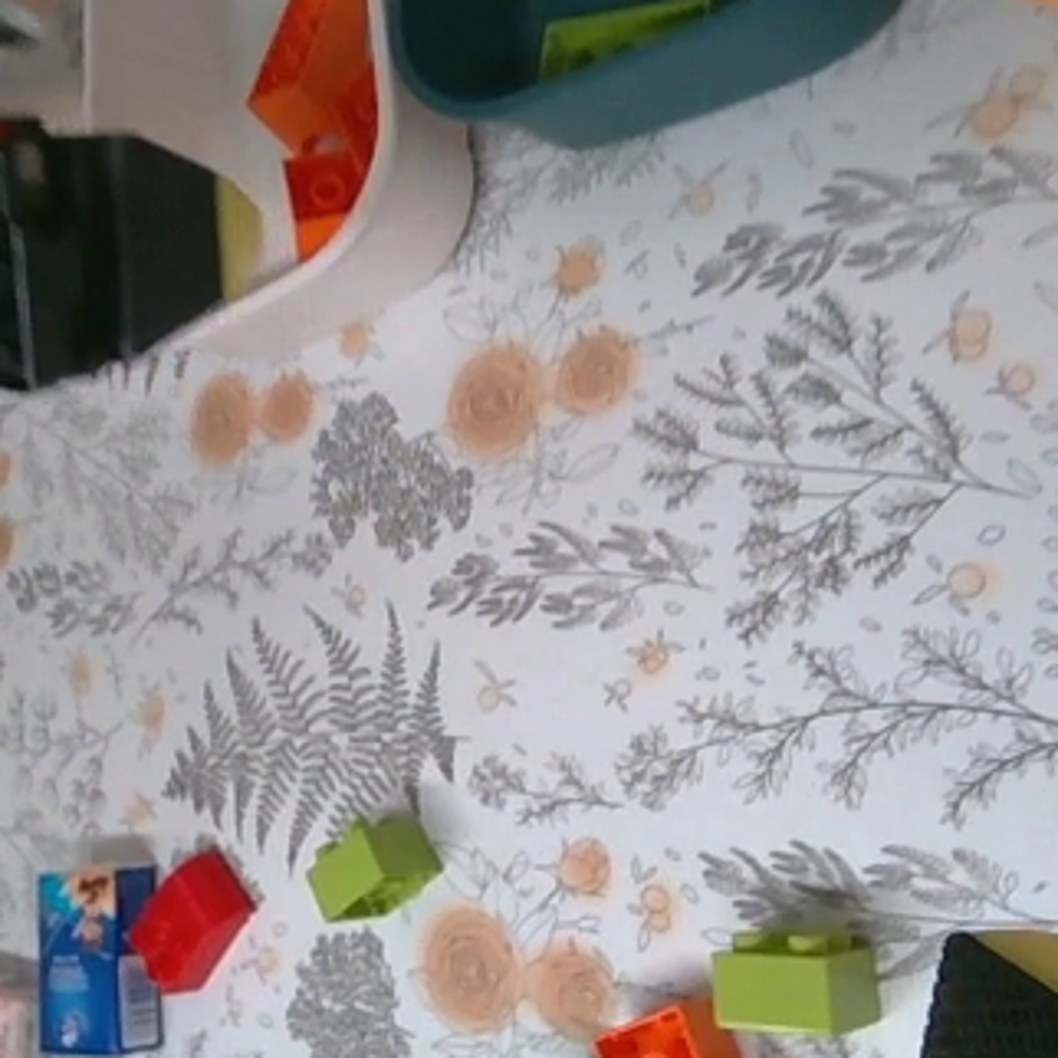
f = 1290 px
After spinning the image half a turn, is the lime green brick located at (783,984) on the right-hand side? No.
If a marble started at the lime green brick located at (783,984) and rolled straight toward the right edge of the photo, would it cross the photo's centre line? No.
